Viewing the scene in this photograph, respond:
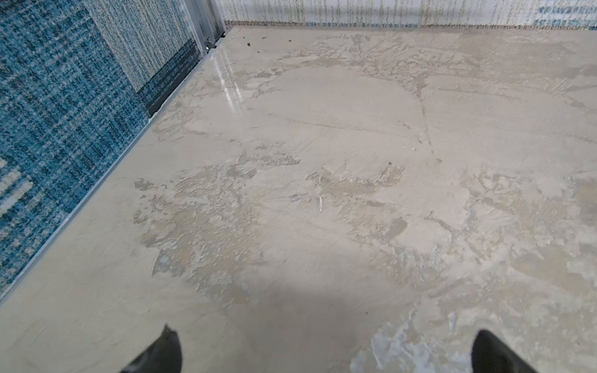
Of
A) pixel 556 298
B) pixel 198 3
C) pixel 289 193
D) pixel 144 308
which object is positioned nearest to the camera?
pixel 556 298

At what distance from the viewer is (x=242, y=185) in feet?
0.773

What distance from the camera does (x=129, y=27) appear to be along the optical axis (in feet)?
1.140

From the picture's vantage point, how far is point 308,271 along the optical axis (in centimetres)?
18.5

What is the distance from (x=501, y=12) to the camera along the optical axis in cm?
33.3

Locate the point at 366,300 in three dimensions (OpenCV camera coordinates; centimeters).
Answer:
(3.9, 6.1, 16.8)

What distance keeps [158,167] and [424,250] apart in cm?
22.0

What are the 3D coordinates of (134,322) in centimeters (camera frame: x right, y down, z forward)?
(-9.4, 7.4, 18.5)

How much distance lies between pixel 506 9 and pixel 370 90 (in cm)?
22.1

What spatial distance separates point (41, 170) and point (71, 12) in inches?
5.48

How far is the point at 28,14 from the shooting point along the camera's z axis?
258 mm

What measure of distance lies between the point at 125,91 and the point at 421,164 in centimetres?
33.2

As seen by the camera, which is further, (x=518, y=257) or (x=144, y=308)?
(x=144, y=308)

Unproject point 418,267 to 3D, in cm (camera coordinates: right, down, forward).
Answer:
(7.3, 4.6, 17.4)

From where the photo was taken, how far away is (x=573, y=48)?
11.00 inches

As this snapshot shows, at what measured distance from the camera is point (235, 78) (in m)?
0.332

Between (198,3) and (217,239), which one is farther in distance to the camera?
(198,3)

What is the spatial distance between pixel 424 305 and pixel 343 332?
0.048 meters

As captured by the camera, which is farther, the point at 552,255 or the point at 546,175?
the point at 546,175

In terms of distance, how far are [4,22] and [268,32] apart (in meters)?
0.249

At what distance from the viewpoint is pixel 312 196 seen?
0.716ft

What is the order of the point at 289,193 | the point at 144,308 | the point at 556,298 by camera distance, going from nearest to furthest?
the point at 556,298, the point at 144,308, the point at 289,193

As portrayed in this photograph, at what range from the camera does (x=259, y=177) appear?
23.8 cm
